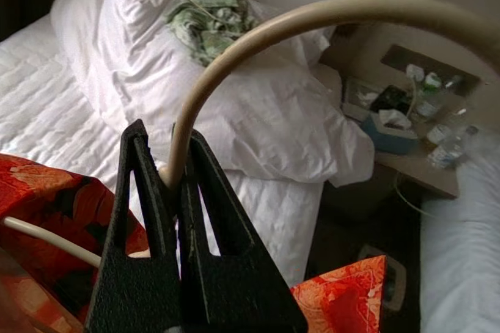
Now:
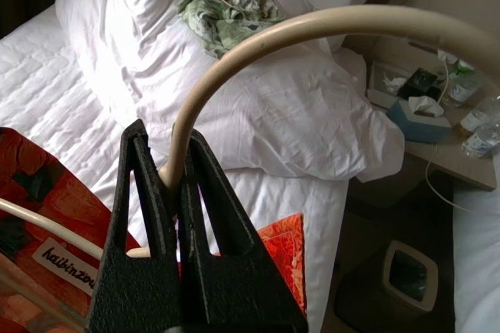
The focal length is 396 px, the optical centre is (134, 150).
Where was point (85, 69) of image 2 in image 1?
[78, 74]
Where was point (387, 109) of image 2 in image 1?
[360, 122]
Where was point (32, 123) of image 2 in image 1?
[26, 123]
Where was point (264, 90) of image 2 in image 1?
[244, 96]
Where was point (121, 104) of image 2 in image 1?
[111, 107]
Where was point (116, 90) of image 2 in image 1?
[106, 93]
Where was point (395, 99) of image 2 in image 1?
[368, 113]
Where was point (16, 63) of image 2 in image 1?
[12, 67]
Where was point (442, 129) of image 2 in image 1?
[410, 141]
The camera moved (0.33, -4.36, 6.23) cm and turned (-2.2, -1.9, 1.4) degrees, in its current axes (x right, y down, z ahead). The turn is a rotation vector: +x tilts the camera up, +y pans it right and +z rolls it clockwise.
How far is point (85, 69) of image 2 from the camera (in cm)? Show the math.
Same point in image 1: (78, 74)
Lens distortion: small
Without the rotation = (78, 74) rotated by (2.2, 1.9, -1.4) degrees = (89, 60)
Shift in y = 60 - 69 = -9 px, too small to triangulate
Estimated depth: about 121.6 cm
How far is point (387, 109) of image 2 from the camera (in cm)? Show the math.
Same point in image 1: (360, 122)
Lens distortion: small
Without the rotation = (360, 122) rotated by (2.2, 1.9, -1.4) degrees = (378, 100)
Shift in x = 378 - 387 = -9 px, too small to triangulate
Estimated depth: about 142.3 cm
